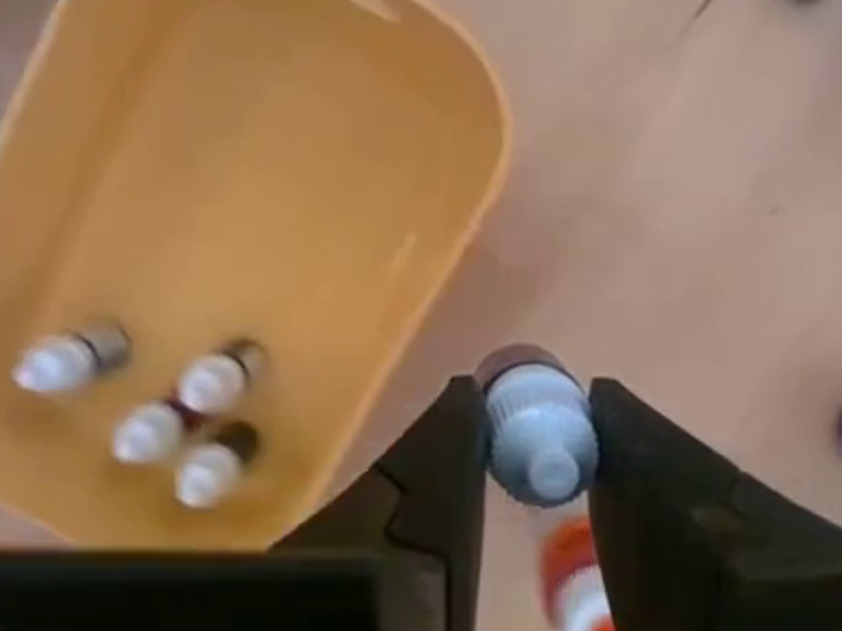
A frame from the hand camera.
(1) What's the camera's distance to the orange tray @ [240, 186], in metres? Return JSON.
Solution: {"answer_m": 0.256}
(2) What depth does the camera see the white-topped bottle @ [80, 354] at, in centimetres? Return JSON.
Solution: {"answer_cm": 23.8}
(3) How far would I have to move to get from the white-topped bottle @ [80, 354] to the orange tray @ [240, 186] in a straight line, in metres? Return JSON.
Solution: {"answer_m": 0.080}
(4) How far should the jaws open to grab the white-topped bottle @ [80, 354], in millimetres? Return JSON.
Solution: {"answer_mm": 19}
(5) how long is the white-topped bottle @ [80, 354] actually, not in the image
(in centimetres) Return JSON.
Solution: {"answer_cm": 4.2}
